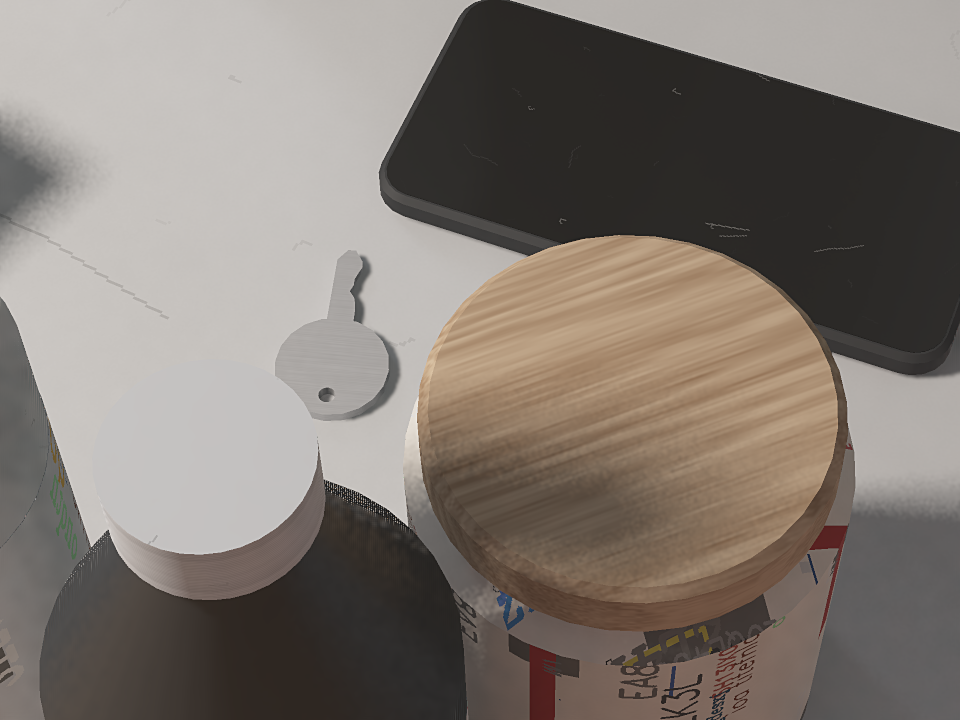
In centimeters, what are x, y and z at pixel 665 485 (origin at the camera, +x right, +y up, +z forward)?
(3.3, -2.2, 41.8)

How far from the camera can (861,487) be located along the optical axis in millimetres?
542

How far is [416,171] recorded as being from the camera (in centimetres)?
58.3

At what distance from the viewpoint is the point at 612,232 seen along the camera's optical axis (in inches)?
22.51

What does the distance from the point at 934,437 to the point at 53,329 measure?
0.687 ft

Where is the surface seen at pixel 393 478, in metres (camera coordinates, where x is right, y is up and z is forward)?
(-0.020, -0.027, 0.546)

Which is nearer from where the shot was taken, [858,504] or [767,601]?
[767,601]

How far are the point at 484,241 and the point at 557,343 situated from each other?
148 mm

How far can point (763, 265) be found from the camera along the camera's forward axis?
0.566m

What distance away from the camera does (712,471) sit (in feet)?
1.375

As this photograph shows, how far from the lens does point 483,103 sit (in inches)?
23.38

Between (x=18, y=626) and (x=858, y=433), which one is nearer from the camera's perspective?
(x=18, y=626)

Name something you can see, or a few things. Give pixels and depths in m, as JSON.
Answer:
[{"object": "jar", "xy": [633, 485], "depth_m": 0.418}]

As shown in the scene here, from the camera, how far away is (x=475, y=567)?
16.66 inches

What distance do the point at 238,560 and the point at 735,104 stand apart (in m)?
0.310

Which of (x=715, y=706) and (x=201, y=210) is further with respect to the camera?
(x=201, y=210)

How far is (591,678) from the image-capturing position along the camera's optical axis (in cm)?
42.7

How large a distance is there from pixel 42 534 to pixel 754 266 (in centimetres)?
21.0
